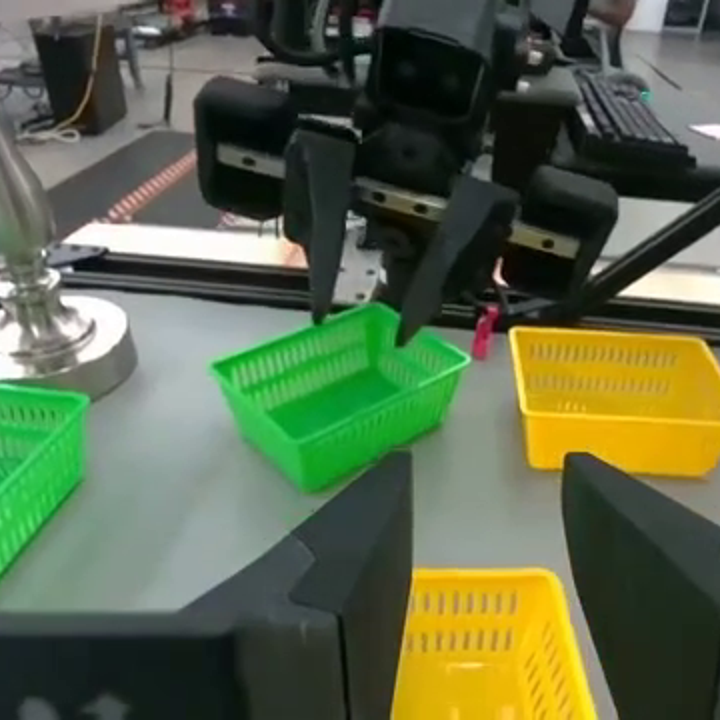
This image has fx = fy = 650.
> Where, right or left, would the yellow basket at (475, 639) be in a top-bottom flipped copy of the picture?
right
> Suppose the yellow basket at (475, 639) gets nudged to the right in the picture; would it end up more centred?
no
